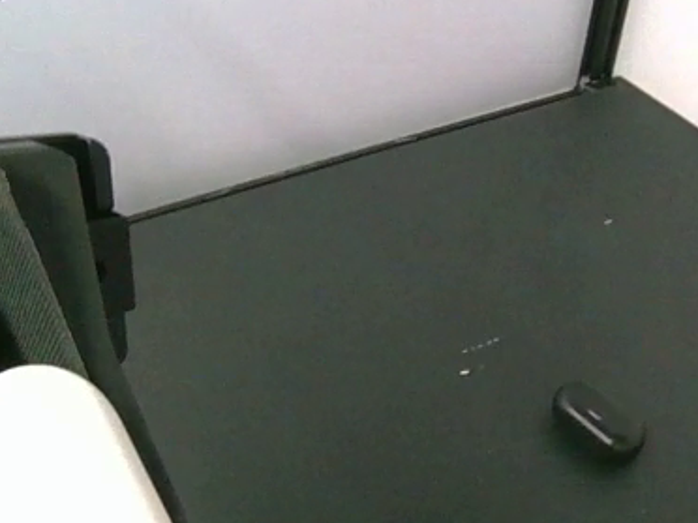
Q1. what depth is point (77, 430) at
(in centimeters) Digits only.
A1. 13.9

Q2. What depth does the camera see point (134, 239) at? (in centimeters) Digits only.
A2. 68.9

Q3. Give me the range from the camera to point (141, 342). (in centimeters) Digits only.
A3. 59.8

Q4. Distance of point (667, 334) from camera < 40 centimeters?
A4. no

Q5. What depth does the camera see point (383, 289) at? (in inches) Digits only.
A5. 25.1

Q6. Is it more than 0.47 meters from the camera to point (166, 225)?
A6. yes

